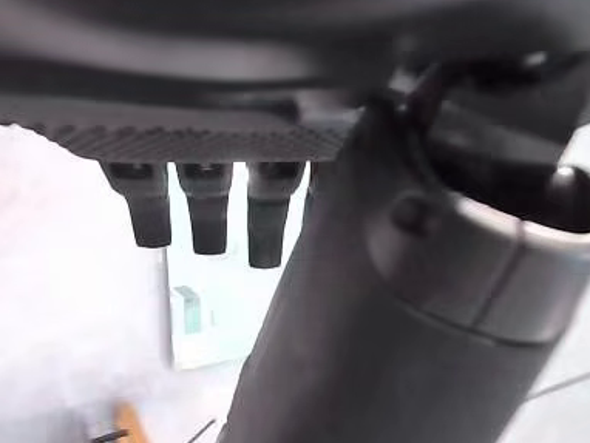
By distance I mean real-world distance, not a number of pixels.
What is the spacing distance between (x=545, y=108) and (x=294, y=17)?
2.7 cm

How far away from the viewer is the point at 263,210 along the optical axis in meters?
0.156

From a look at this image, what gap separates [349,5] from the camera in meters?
0.048

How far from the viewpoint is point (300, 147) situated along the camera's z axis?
82 millimetres

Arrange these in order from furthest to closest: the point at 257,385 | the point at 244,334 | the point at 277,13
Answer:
the point at 244,334
the point at 257,385
the point at 277,13

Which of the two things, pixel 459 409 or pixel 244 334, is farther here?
pixel 244 334

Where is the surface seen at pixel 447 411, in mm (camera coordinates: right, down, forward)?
(19, 23, 57)

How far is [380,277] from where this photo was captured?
0.177ft

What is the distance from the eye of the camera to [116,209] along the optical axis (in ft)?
1.423

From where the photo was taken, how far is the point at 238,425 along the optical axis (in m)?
0.073

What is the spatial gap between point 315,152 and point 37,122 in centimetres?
4.4

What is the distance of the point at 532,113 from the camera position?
0.173 feet

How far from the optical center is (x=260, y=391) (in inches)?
2.68

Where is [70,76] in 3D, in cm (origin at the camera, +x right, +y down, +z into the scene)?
(-2.5, -1.6, 5.2)

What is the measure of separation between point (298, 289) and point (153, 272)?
425 mm

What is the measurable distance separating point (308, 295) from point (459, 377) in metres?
0.020

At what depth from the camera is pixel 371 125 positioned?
0.057 meters

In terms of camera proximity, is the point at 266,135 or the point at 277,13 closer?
the point at 277,13

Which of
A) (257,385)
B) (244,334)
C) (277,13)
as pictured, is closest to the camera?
(277,13)

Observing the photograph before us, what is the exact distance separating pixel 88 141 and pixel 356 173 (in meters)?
0.048

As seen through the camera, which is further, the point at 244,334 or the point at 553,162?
the point at 244,334

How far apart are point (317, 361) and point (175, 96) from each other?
37mm

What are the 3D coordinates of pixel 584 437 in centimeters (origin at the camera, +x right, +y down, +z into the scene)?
(56.1, 42.3, 92.4)
